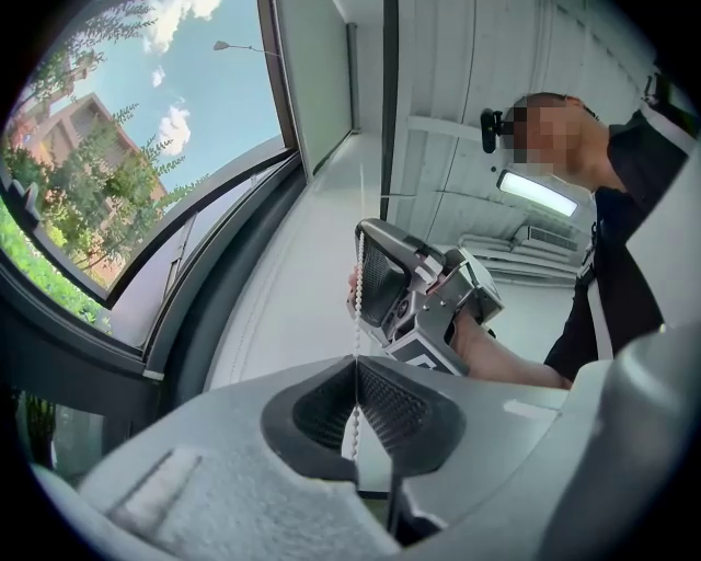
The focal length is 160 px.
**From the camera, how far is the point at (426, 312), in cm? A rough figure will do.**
12

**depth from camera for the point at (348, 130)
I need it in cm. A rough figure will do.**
80

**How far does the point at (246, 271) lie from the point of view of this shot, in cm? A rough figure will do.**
27

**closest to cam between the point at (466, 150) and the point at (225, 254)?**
point at (225, 254)

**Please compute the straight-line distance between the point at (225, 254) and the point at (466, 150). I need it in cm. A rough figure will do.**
180

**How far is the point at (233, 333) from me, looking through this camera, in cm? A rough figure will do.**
21

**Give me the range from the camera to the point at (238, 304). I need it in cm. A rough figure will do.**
24

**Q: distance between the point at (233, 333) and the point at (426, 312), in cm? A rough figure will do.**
26

